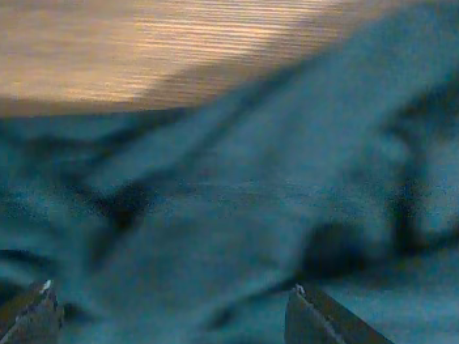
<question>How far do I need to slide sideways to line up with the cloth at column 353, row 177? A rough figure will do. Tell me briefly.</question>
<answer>Something like 3 inches to the right.</answer>
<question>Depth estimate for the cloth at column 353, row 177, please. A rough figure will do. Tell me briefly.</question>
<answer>It's roughly 8 inches from the lens.</answer>
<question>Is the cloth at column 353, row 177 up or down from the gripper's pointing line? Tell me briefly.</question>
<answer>It's down.</answer>
